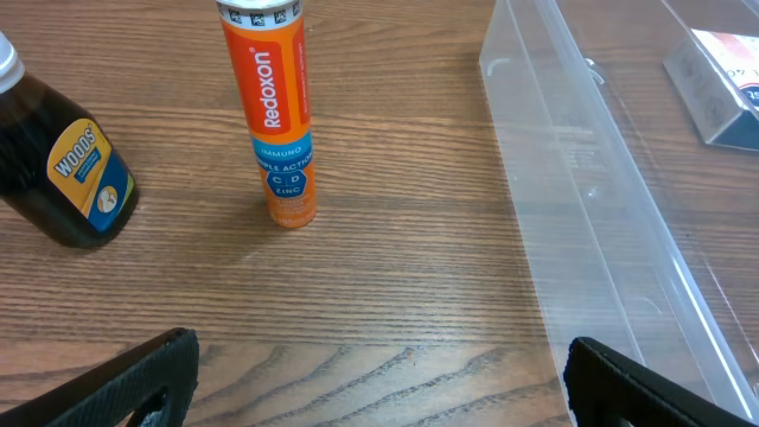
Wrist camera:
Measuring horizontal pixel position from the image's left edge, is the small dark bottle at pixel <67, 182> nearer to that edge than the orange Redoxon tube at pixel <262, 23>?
yes

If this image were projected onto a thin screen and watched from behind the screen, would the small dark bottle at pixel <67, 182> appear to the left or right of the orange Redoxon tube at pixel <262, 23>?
right

